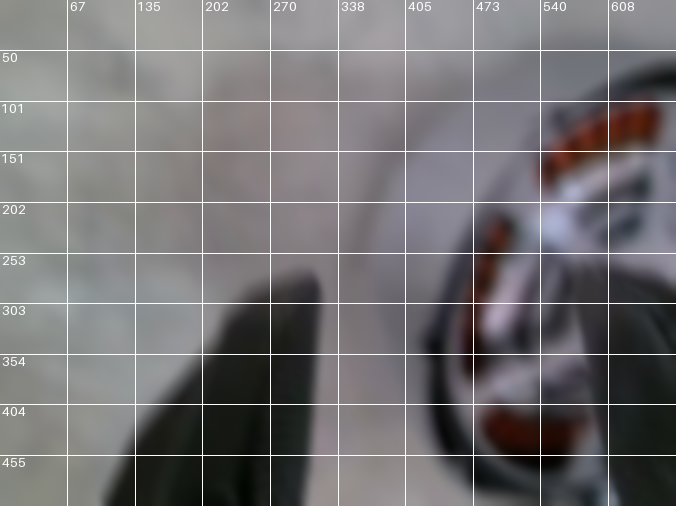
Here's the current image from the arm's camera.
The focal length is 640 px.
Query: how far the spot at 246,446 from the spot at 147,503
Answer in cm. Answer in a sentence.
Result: The spot at 246,446 and the spot at 147,503 are 1.0 centimeters apart.
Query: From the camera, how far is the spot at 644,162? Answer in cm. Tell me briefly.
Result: The spot at 644,162 sits 11.8 centimeters from the camera.
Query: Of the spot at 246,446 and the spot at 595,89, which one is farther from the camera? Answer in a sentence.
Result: Of the spot at 595,89 and the spot at 246,446, the one sitting further away is the spot at 595,89.
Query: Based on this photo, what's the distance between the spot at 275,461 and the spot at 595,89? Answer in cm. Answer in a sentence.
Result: Measured in 3D, the distance from the spot at 275,461 to the spot at 595,89 is 8.2 centimeters.
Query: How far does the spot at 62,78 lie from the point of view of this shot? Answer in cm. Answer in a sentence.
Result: Along the camera's viewing axis, the spot at 62,78 is 9.5 centimeters out.
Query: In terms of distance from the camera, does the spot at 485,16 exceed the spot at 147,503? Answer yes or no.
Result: yes
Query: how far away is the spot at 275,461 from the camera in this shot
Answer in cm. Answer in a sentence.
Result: The range from the camera to the spot at 275,461 is 7.1 centimeters.
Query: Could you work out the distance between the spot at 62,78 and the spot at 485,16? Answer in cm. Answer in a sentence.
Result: Going straight from the spot at 62,78 to the spot at 485,16 covers 7.3 centimeters.
